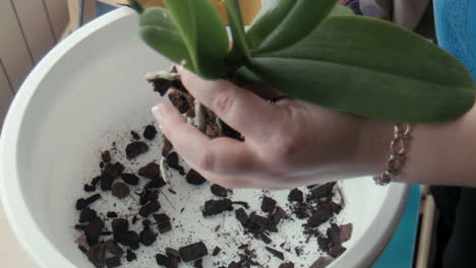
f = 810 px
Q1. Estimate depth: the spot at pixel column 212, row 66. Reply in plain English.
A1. About 24 in.

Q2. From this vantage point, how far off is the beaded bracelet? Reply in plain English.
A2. About 24 in from the camera.

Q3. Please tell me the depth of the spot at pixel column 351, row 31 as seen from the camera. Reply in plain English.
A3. Estimated at 25 in.

